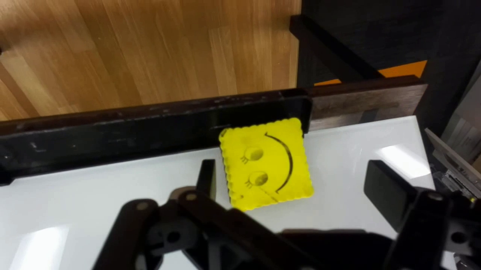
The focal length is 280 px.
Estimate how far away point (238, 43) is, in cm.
35.8
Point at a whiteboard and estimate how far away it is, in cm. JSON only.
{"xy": [112, 198], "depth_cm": 17.9}
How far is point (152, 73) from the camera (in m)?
0.364
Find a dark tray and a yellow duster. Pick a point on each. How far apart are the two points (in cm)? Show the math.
Dark tray: at (112, 145), depth: about 17.5 cm
Yellow duster: at (266, 164), depth: about 16.8 cm
Offset across the image: about 9.8 cm
Depth offset = 17.5 - 16.8 = 0.7 cm
Total distance = sqrt(offset across the image^2 + depth offset^2) = sqrt(9.8^2 + 0.7^2) = 9.8 cm
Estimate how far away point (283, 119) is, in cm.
18.3
